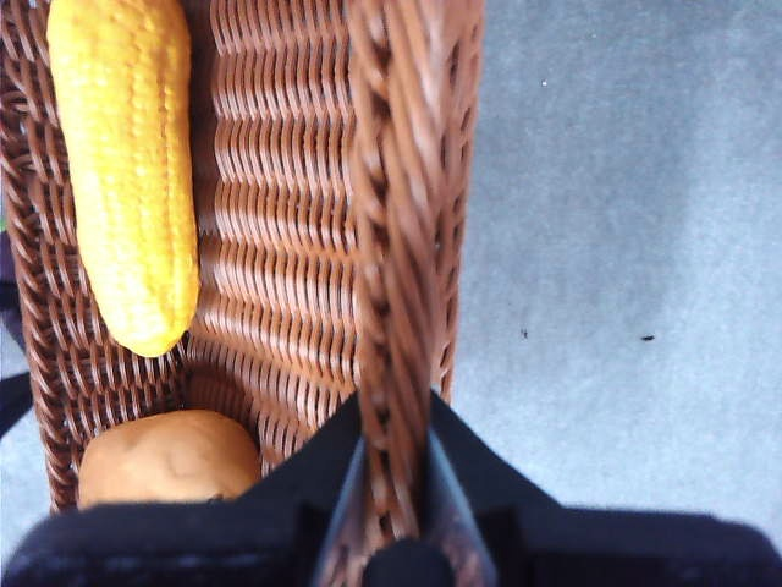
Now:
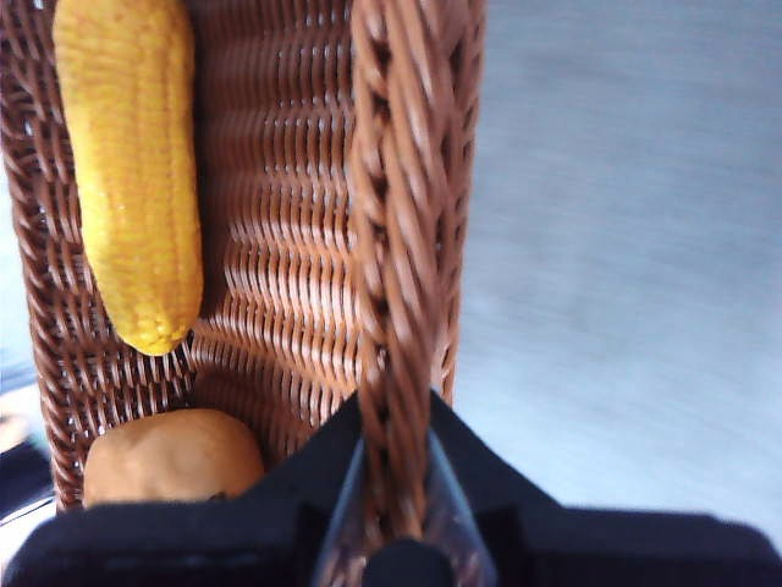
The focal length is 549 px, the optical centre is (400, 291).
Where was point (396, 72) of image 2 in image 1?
moved
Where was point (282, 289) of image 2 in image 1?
moved
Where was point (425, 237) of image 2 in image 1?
moved
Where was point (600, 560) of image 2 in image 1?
on the gripper
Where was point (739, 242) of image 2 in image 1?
hidden
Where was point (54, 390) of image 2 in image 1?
moved
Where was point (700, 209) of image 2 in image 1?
hidden
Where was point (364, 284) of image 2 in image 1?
moved
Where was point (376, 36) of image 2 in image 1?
moved
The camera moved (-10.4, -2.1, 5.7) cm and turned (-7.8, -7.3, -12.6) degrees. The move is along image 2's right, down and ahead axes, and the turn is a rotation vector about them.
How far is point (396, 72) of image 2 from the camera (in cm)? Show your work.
In image 1: it moved, so can't triangulate
Depth ≈ 9.3 cm
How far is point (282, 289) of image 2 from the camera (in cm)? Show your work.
In image 1: it moved, so can't triangulate
Depth ≈ 19.1 cm
